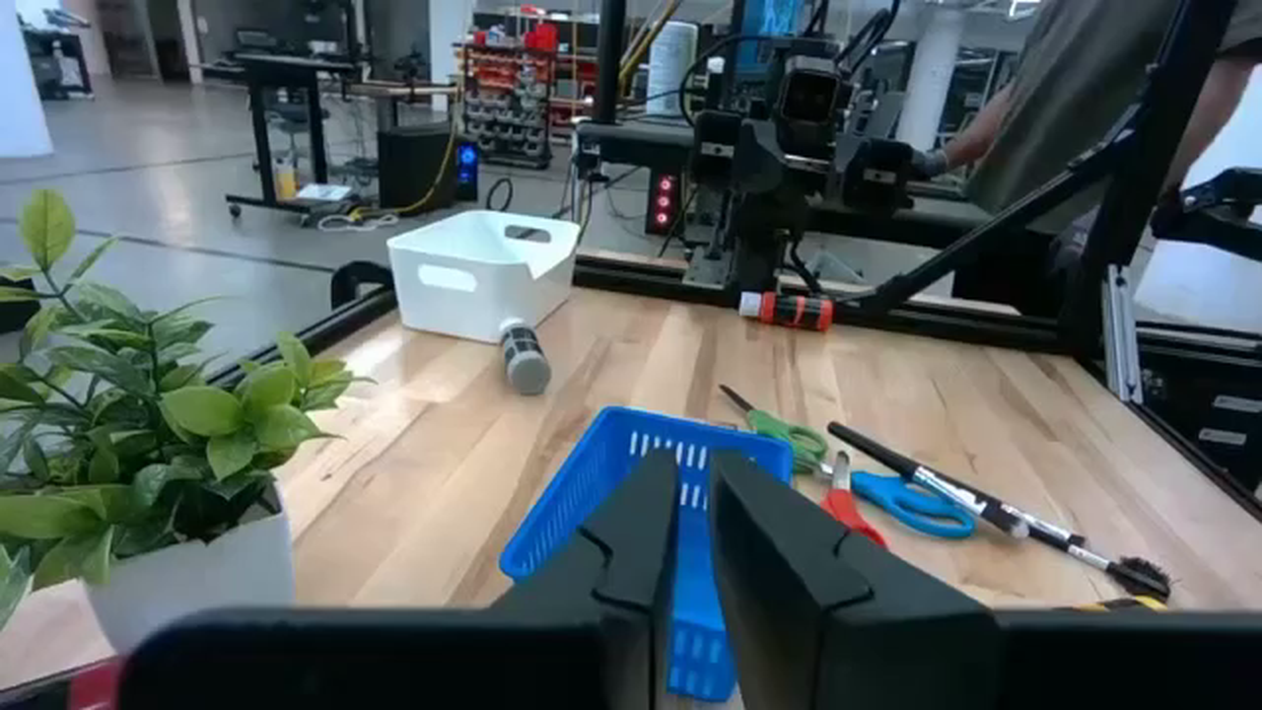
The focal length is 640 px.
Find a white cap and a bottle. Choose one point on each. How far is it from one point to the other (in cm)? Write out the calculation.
White cap: at (752, 298), depth ≈ 71.7 cm
Bottle: at (799, 312), depth ≈ 70.6 cm
Offset in the image plane ≈ 5.3 cm
Depth offset = 71.7 - 70.6 = 1.1 cm
Total distance = √(offset in the image plane² + depth offset²) = √(5.3² + 1.1²) = 5.4 cm
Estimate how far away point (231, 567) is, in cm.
26.4
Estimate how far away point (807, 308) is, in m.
0.70
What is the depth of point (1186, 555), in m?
0.39
